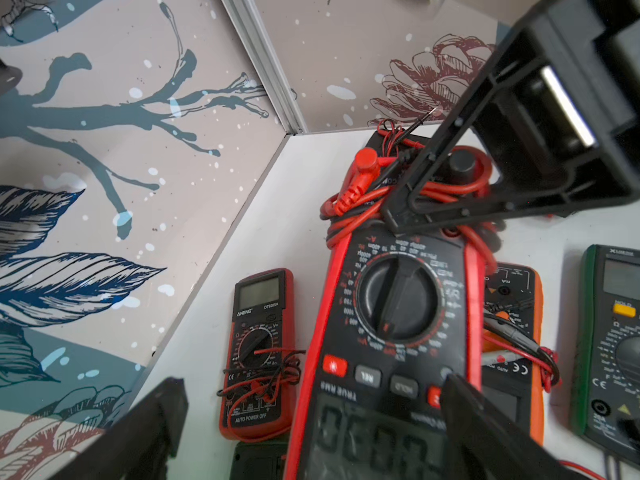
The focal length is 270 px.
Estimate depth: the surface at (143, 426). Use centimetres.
7.1 centimeters

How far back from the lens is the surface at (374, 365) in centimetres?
12.2 centimeters

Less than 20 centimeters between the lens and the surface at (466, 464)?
yes

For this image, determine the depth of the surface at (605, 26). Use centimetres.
7.7 centimeters

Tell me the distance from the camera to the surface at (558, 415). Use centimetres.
23.5 centimeters

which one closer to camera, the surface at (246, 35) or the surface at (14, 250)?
the surface at (14, 250)

